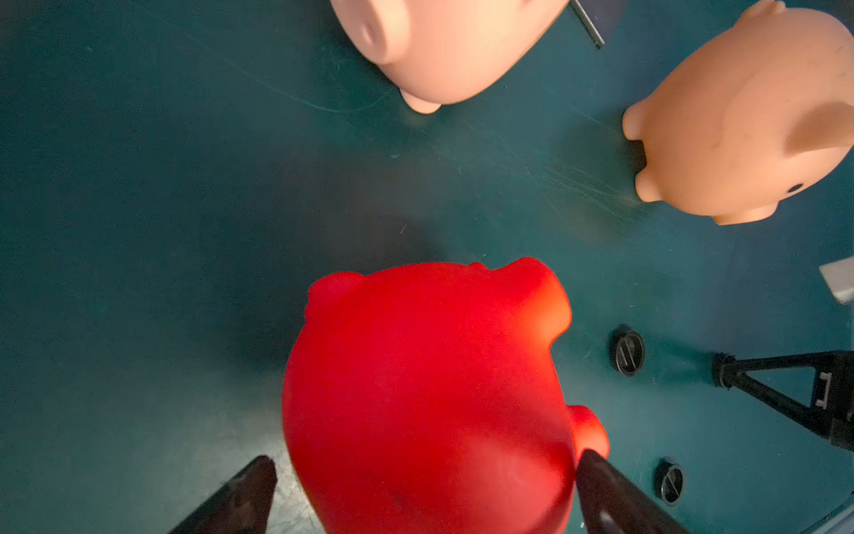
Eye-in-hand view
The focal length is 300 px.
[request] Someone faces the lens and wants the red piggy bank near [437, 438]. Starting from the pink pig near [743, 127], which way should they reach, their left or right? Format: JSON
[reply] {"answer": "right"}
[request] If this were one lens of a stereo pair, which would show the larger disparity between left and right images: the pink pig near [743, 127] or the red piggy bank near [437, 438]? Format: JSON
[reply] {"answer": "the red piggy bank"}
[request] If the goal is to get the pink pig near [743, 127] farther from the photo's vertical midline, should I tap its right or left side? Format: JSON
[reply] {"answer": "left"}
